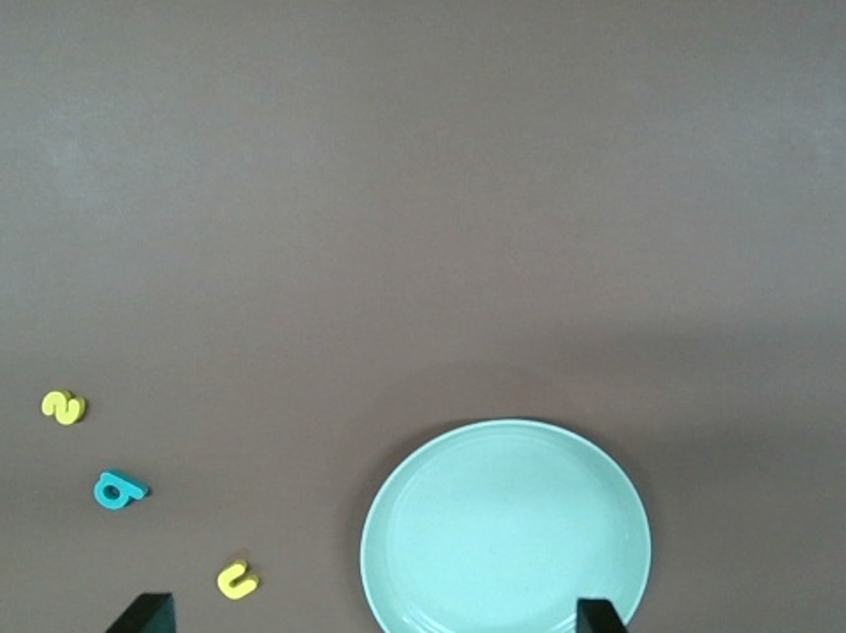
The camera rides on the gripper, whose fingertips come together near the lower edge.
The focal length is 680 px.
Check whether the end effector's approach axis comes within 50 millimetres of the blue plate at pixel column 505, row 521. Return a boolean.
False
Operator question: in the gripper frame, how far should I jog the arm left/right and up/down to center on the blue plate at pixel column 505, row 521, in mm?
Right by 69 millimetres; down by 86 millimetres
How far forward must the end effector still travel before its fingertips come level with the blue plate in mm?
~306 millimetres
